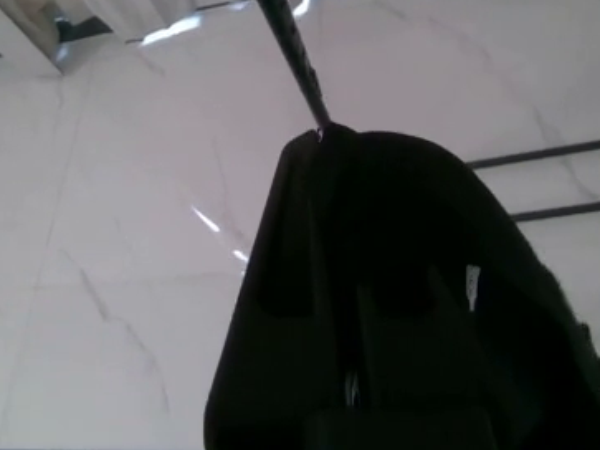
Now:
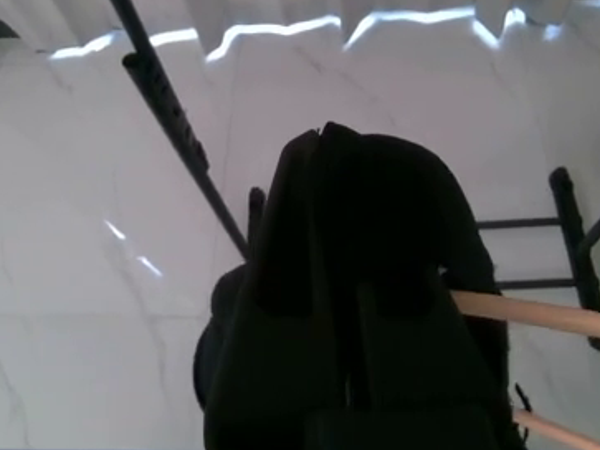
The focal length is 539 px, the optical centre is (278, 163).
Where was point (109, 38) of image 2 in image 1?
[196, 20]
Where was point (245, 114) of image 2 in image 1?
[334, 70]
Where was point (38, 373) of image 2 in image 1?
[167, 330]
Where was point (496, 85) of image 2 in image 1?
[596, 4]
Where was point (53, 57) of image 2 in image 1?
[143, 43]
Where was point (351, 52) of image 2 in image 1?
out of view
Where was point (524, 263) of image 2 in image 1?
out of view
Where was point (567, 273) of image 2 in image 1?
out of view
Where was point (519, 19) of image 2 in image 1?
out of view
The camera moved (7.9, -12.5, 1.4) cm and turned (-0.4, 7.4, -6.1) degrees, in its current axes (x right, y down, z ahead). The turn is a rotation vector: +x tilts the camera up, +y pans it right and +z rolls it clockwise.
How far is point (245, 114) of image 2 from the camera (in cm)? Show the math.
Same point in image 1: (334, 70)
Lens distortion: small
Corrected for the turn = (334, 70) rotated by (0.4, -7.4, 6.1) degrees = (274, 69)
Parallax in y = 69 - 114 = -45 px
Pixels from centre = 69 - 163 = -94 px
Depth = (focal length * move down - pixels from centre * move ahead) / parallax = (539 * (-12.5) - (-94) * 1.4) / (-45) = (-6737.5 - (-131.6)) / (-45) = -6605.9 / (-45) = 146.8 cm
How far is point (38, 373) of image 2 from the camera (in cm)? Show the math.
Same point in image 1: (167, 330)
Lens distortion: small
Corrected for the turn = (167, 330) rotated by (0.4, -7.4, 6.1) degrees = (75, 315)
Parallax in y = 315 - 373 = -58 px
Pixels from centre = 315 - 163 = 152 px
Depth = (focal length * move down - pixels from centre * move ahead) / parallax = (539 * (-12.5) - 152 * 1.4) / (-58) = (-6737.5 - 212.8) / (-58) = -6950.3 / (-58) = 119.8 cm
